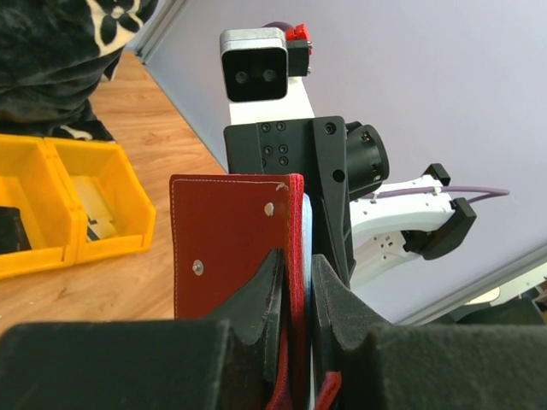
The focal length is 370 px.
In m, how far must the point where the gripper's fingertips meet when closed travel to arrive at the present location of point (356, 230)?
0.273

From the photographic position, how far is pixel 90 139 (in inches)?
26.82

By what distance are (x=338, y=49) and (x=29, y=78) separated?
60.7cm

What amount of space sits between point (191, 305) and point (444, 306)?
33.90 inches

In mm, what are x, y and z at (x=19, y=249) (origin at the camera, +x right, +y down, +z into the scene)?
(-328, 58, 499)

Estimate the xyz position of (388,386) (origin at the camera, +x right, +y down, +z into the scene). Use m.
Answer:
(0.010, 0.016, 0.031)

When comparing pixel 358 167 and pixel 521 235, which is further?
pixel 521 235

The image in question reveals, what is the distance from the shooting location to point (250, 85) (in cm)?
24.5

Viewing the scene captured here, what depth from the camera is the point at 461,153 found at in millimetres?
778

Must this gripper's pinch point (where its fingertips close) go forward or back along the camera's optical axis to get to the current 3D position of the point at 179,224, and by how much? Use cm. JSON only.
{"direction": "forward", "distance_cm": 1.9}

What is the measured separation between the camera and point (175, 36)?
101.2 cm

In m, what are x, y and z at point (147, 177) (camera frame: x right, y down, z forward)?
(-0.248, -0.055, 0.752)

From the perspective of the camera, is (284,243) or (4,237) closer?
(284,243)

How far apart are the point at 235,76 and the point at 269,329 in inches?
7.76

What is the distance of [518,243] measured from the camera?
77.2 cm

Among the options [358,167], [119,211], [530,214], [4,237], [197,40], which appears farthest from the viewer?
[197,40]

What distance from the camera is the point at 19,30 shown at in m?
0.473

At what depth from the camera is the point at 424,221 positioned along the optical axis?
17.80 inches

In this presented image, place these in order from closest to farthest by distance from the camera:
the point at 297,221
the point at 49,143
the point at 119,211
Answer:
1. the point at 297,221
2. the point at 49,143
3. the point at 119,211

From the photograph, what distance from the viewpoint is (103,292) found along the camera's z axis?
54.8 cm

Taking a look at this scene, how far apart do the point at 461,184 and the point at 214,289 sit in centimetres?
77.6

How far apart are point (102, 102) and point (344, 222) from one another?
2.411ft

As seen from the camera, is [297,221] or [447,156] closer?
[297,221]

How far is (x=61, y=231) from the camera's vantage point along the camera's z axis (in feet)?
1.670

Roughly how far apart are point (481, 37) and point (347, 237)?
0.712 metres

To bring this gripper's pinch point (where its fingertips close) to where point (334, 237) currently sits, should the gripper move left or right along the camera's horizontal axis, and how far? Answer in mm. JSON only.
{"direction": "right", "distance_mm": 22}

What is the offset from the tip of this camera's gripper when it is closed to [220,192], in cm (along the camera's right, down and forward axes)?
(-3.2, -2.5, 0.2)
